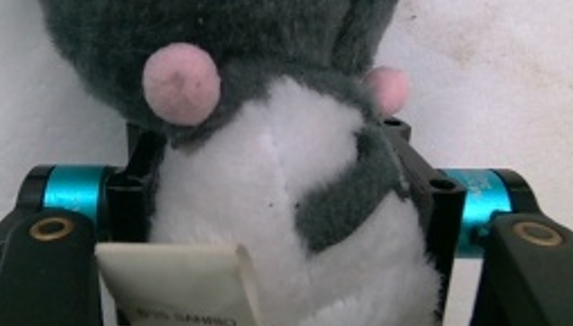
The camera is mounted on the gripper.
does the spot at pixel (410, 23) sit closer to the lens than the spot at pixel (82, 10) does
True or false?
False.
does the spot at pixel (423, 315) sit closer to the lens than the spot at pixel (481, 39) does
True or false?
True.
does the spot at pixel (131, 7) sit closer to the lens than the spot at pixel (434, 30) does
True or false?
True.
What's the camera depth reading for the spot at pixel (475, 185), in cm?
7.9 centimetres.
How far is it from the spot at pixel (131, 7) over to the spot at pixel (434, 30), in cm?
8.3 centimetres.
